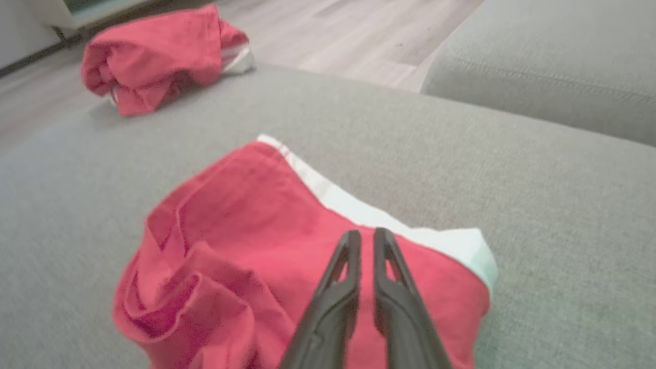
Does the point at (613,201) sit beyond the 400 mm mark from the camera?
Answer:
No
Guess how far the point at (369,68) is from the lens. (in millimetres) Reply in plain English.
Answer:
From the lens, the point at (369,68) is about 1263 mm away.
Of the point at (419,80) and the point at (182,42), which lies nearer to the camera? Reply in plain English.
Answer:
Between the point at (419,80) and the point at (182,42), the one that comes first in depth is the point at (182,42).
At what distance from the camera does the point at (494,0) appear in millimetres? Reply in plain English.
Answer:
Judging by eye, the point at (494,0) is 617 mm from the camera.
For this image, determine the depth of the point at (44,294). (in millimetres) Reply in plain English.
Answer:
Along the camera's viewing axis, the point at (44,294) is 237 mm out.
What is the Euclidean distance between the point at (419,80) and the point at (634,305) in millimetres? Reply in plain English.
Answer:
The point at (419,80) and the point at (634,305) are 1089 mm apart.
